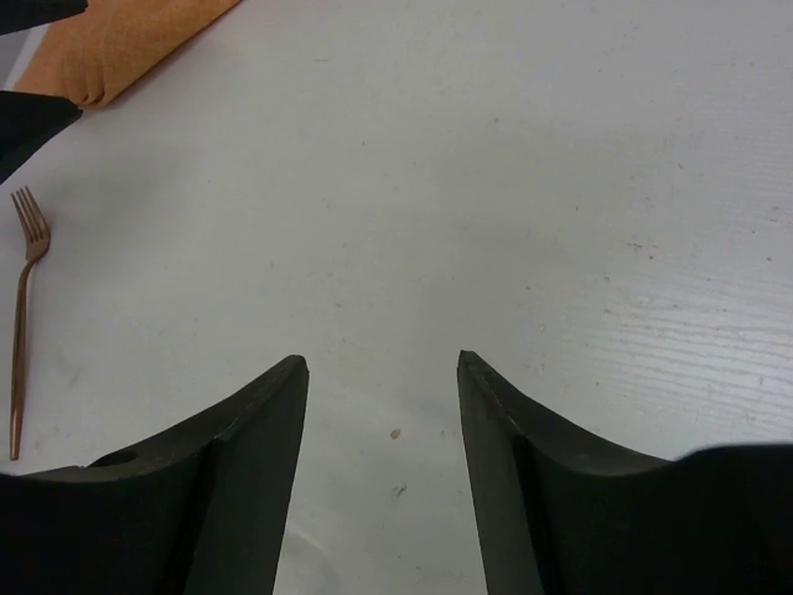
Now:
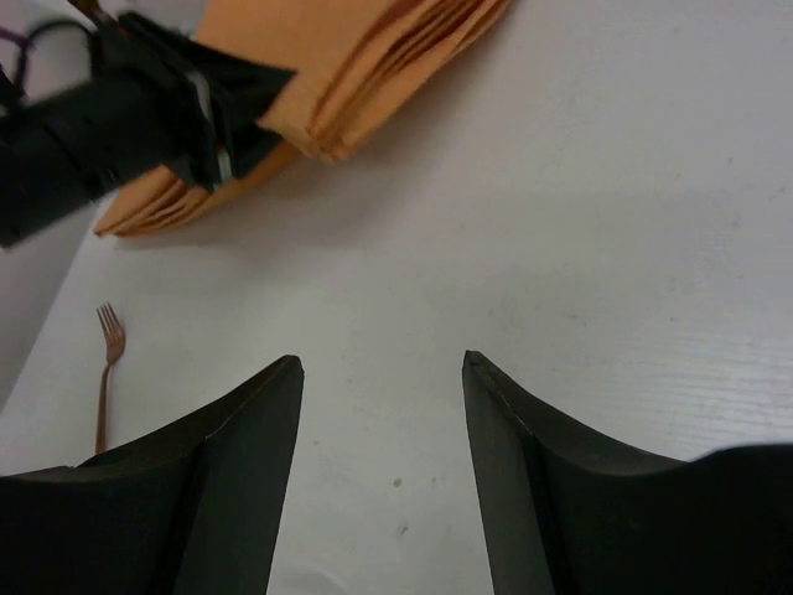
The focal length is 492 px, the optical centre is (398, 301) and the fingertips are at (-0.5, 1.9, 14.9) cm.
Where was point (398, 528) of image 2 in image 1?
[391, 488]
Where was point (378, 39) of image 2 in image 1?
out of view
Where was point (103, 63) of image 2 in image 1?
out of view
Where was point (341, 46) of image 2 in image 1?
out of view
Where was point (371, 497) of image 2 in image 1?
[358, 448]
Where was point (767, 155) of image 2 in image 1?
out of view
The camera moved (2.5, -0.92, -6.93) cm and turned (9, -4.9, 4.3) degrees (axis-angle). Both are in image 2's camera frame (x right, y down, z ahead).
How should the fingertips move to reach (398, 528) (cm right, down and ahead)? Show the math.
Match in image 1: (391, 488)
Lens distortion: small
Without the rotation = (391, 488) rotated by (-9, 4.9, -4.3) degrees = (453, 582)
Parallax in x = 453 - 398 = 55 px
Pixels from centre = 453 - 398 = 55 px
Depth = (focal length * move right - pixels from centre * move ahead) / parallax = (492 * 2.5 - 55 * (-6.93)) / 55 = (1230 - (-381.15)) / 55 = 1611.15 / 55 = 29.3 cm
Right of the camera: about 0.0 cm
Down from the camera: about 13.7 cm
From the fingertips = (right, down, depth) - fingertips = (0.0, 13.7, 29.3) - (-0.5, 1.9, 14.9) = (0.5, 11.8, 14.4) cm
Would the fingertips close on that exact spot? no
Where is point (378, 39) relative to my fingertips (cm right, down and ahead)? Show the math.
Match in image 1: out of view, so can't triangulate
Depth by eye: about 31.2 cm
Right of the camera: about -1.3 cm
Down from the camera: about -16.8 cm
From the fingertips = (right, down, depth) - fingertips = (-1.3, -16.8, 31.2) - (-0.5, 1.9, 14.9) = (-0.8, -18.7, 16.3) cm
Would the fingertips close on that exact spot? no
